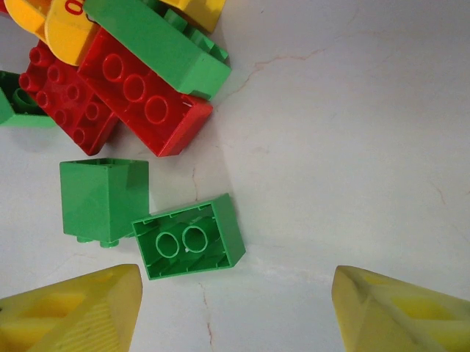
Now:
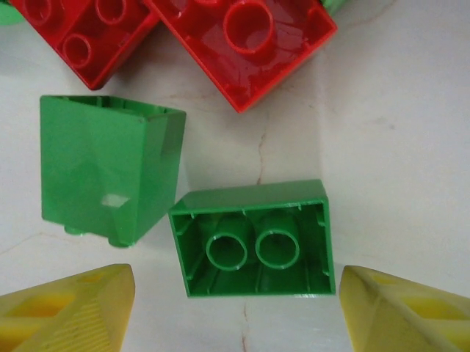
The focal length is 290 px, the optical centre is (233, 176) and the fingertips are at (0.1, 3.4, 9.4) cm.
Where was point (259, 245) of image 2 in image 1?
[184, 237]
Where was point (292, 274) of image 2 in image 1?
[209, 256]
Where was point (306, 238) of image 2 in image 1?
[217, 232]
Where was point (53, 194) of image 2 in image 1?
[69, 218]
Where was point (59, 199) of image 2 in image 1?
[72, 220]
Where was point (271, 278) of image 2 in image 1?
[197, 261]
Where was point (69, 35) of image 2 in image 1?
[75, 128]
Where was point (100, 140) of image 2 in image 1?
[90, 183]
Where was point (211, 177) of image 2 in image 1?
[169, 200]
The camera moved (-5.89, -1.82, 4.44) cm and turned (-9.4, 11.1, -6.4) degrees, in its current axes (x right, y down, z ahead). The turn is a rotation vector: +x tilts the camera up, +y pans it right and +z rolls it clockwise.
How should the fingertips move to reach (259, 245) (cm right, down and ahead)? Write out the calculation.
Same point in image 1: (184, 237)
Lens distortion: small
Without the rotation = (184, 237) rotated by (9.4, -11.1, 6.4) degrees = (121, 181)
Shift in x = 121 - 259 = -138 px
Pixels from centre = 121 - 233 = -112 px
Depth = (focal length × move right - pixels from centre × move ahead) / shift = (290 × (-5.89) - (-112) × 4.44) / (-138) = (-1708.1 - (-497.28)) / (-138) = -1210.82 / (-138) = 8.8 cm
Right of the camera = (x - centre x) × depth / focal length = (259 - 233) × 8.8 / 290 = 0.8 cm
Down from the camera = (y - centre y) × depth / focal length = (245 - 176) × 8.8 / 290 = 2.1 cm
Offset = (right, down, depth) - fingertips = (0.8, 2.1, 8.8) - (0.1, 3.4, 9.4) = (0.7, -1.3, -0.6) cm
Would closing now pinch that exact spot? maybe
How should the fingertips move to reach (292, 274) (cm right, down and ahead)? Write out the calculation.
Same point in image 1: (209, 256)
Lens distortion: small
Without the rotation = (209, 256) rotated by (9.4, -11.1, 6.4) degrees = (146, 202)
Shift in x = 146 - 292 = -146 px
Pixels from centre = 146 - 233 = -87 px
Depth = (focal length × move right - pixels from centre × move ahead) / shift = (290 × (-5.89) - (-87) × 4.44) / (-146) = (-1708.1 - (-386.28)) / (-146) = -1321.82 / (-146) = 9.1 cm
Right of the camera = (x - centre x) × depth / focal length = (292 - 233) × 9.1 / 290 = 1.9 cm
Down from the camera = (y - centre y) × depth / focal length = (274 - 176) × 9.1 / 290 = 3.1 cm
Offset = (right, down, depth) - fingertips = (1.9, 3.1, 9.1) - (0.1, 3.4, 9.4) = (1.8, -0.3, -0.3) cm
Would closing now pinch that exact spot? yes
